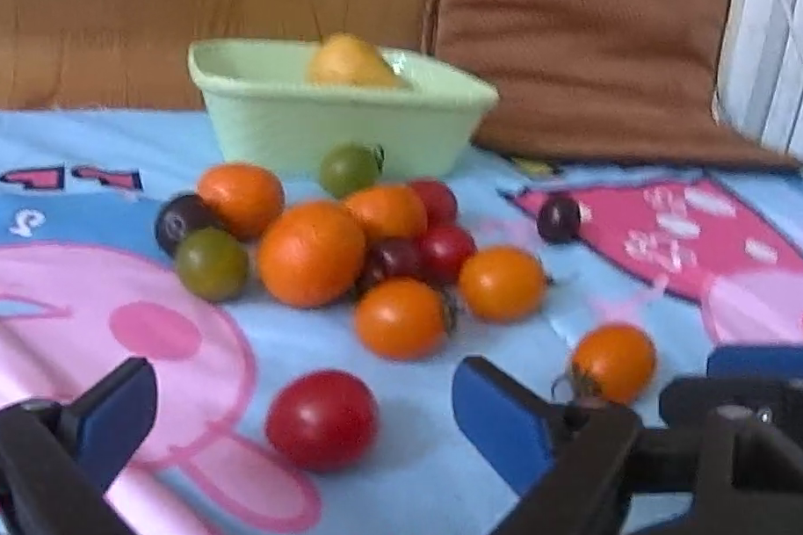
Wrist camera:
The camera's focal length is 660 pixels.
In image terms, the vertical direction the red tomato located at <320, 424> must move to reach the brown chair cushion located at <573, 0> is up.
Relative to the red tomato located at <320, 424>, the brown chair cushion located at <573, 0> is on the right in the image.
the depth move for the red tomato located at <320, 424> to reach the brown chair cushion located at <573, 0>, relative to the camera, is farther
